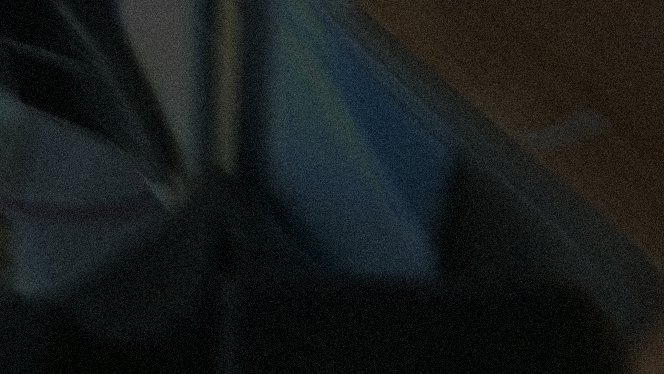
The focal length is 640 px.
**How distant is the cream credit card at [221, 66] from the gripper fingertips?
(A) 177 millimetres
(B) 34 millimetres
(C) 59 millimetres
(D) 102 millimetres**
(B)

